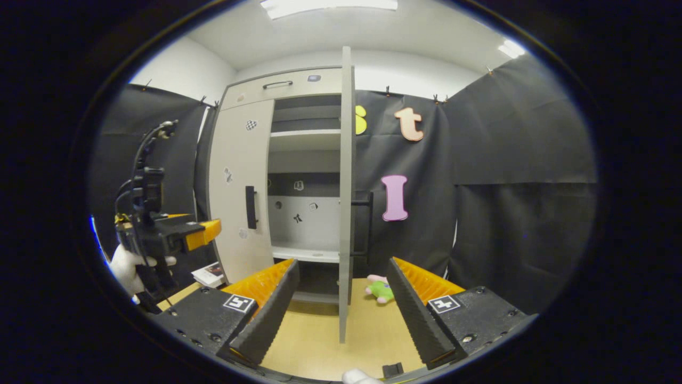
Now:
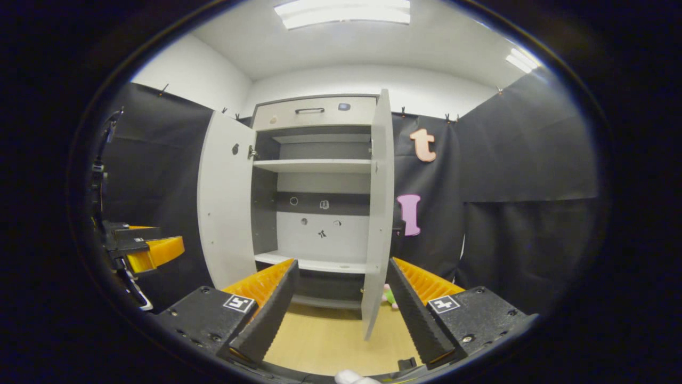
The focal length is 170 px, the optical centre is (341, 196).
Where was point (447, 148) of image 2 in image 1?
[436, 128]
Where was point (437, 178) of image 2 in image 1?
[425, 159]
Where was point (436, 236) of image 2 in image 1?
[426, 221]
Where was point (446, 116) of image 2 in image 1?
[434, 97]
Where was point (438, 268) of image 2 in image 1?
[429, 256]
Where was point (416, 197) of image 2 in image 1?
[403, 178]
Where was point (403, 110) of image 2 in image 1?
[387, 89]
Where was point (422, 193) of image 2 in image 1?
[408, 174]
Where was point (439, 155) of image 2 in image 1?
[427, 135]
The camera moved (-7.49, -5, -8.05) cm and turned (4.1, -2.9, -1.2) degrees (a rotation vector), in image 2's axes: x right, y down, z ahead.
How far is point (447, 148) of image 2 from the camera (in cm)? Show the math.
Match in image 1: (436, 128)
Lens distortion: too large to triangulate
Estimated depth ~ 109.7 cm
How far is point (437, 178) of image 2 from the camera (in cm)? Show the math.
Match in image 1: (425, 159)
Lens distortion: too large to triangulate
Estimated depth ~ 107.6 cm
